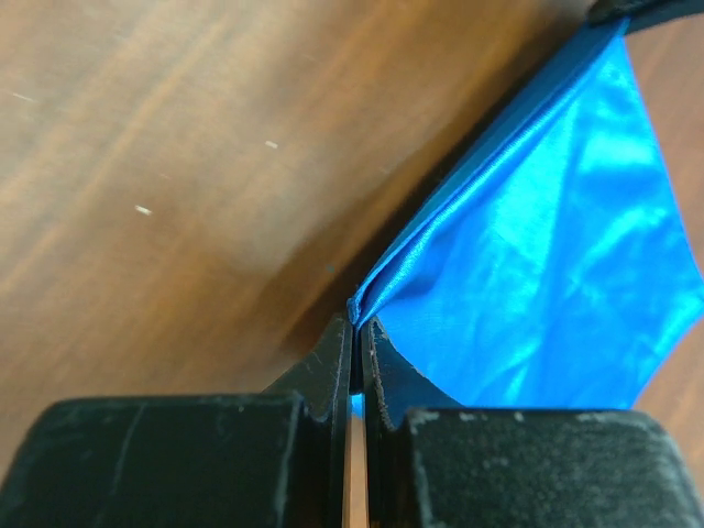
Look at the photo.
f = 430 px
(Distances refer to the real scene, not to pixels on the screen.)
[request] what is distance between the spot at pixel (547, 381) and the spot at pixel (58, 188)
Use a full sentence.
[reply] Going straight from the spot at pixel (547, 381) to the spot at pixel (58, 188) covers 24.7 cm.
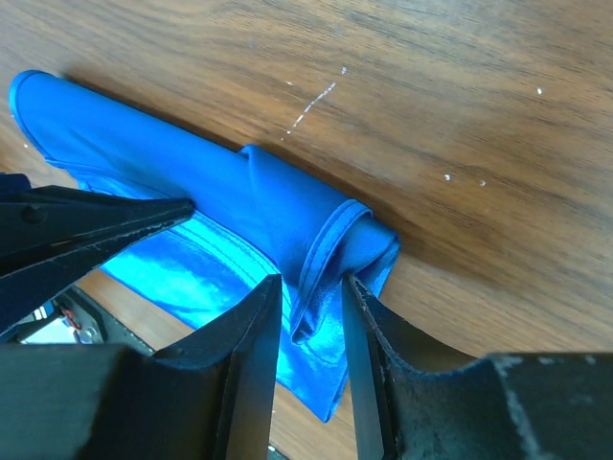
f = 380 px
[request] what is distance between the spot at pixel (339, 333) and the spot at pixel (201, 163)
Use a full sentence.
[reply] Going straight from the spot at pixel (339, 333) to the spot at pixel (201, 163) covers 10.8 cm.
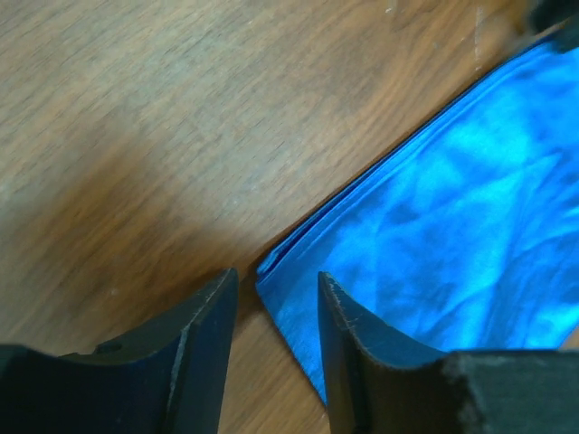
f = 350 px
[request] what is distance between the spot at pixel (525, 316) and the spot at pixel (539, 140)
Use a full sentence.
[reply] Going straight from the spot at pixel (525, 316) to the spot at pixel (539, 140) covers 13.6 cm.
